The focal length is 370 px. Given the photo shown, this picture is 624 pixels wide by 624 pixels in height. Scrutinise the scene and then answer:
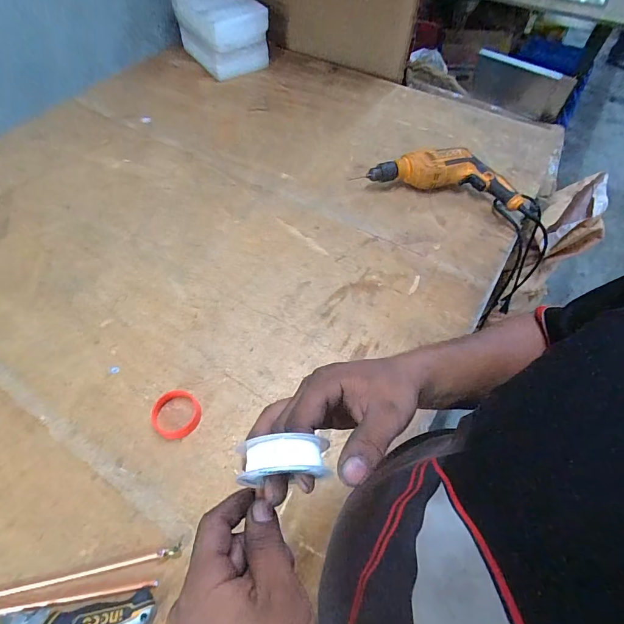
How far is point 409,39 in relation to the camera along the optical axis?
1528 millimetres

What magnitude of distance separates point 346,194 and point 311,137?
0.817ft

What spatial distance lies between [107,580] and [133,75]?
3.903 feet

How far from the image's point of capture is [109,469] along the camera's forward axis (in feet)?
1.679

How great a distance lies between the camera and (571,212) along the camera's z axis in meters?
1.243

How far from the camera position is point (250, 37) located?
1.022 metres

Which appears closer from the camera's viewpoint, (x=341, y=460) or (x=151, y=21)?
(x=341, y=460)

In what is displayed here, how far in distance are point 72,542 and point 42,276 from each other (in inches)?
18.18

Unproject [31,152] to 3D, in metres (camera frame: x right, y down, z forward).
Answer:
(-0.652, -0.373, 0.856)

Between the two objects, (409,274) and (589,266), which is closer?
(409,274)

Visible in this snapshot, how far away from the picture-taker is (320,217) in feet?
2.594

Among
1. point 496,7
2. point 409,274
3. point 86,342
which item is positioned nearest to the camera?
point 86,342

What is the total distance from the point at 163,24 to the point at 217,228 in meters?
0.747

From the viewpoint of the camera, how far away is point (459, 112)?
1.044m

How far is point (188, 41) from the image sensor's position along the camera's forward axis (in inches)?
42.19

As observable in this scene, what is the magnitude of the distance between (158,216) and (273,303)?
0.339 m

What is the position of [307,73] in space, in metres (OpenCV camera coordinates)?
(-0.014, -0.741, 1.141)

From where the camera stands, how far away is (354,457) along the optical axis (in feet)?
0.737

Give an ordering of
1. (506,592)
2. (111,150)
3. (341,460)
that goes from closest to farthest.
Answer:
(506,592) → (341,460) → (111,150)

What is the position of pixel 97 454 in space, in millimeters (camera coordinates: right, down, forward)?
(-305, 202, 522)

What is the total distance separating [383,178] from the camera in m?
0.831

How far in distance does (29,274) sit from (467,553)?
805mm

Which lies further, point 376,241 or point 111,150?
point 111,150
